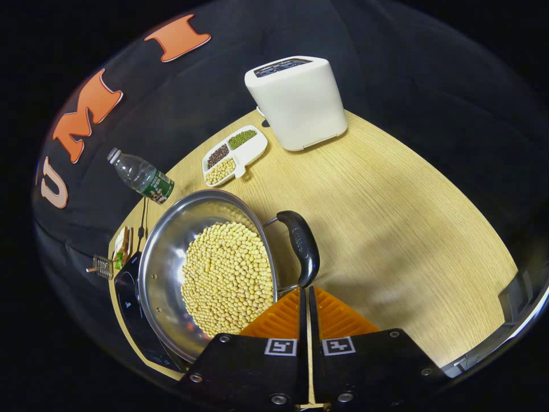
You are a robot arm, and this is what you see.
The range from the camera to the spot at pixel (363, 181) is 0.21 m.
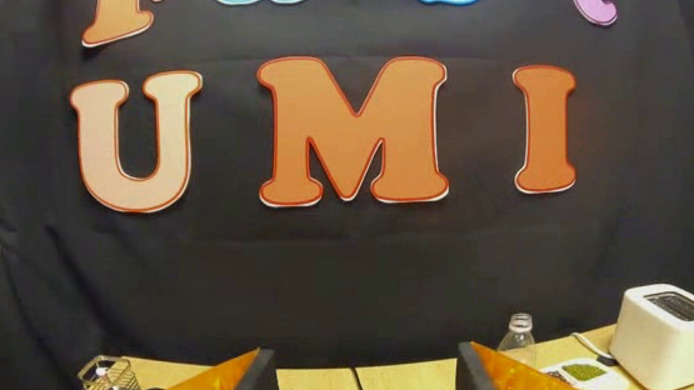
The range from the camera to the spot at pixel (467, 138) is 0.73 m.
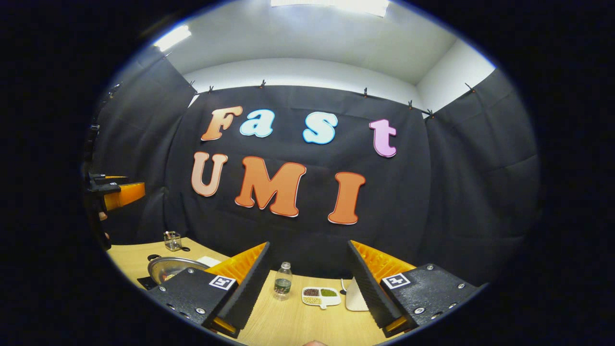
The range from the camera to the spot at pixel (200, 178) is 0.79 m.
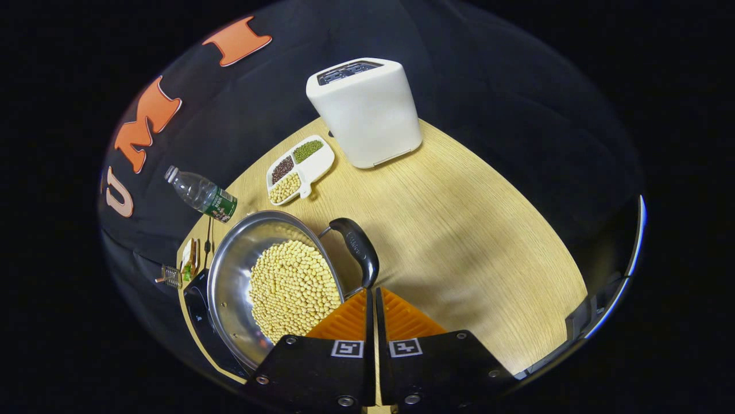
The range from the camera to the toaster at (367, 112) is 0.18 m.
